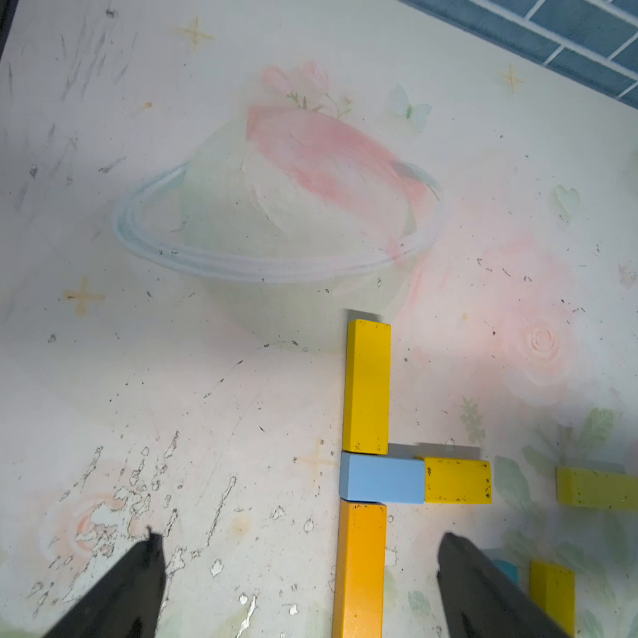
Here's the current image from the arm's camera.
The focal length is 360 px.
How long is it, the light blue block at <377, 479>?
A. 13.4cm
B. 2.9cm
C. 6.2cm
D. 28.7cm
C
Looking at this photo, what's the depth of the wider yellow block at <459, 481>?
A. 7.4cm
B. 26.6cm
C. 3.9cm
D. 14.1cm
B
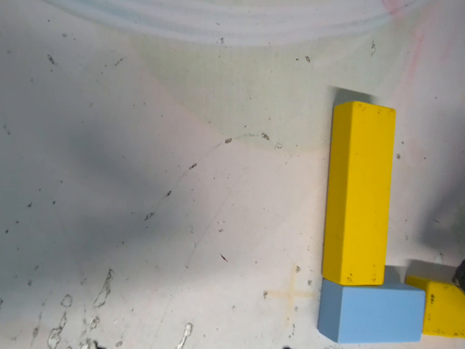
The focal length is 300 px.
Looking at this photo, what's the depth of the light blue block at <366, 314>?
A. 15.7cm
B. 8.4cm
A
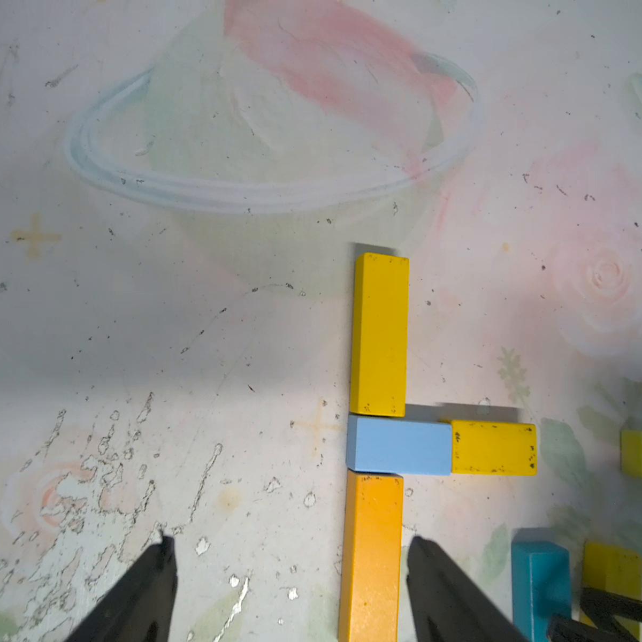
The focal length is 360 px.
Looking at this photo, what's the depth of the light blue block at <397, 446>?
A. 13.3cm
B. 20.5cm
C. 8.6cm
D. 5.6cm
B
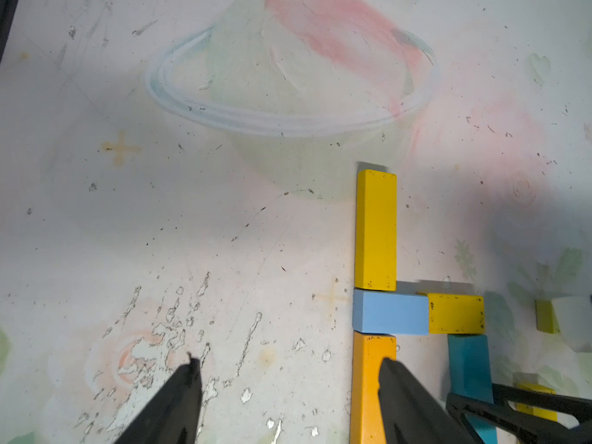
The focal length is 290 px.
Looking at this photo, what's the depth of the long yellow block at <376, 184>?
A. 24.1cm
B. 39.5cm
C. 64.6cm
A
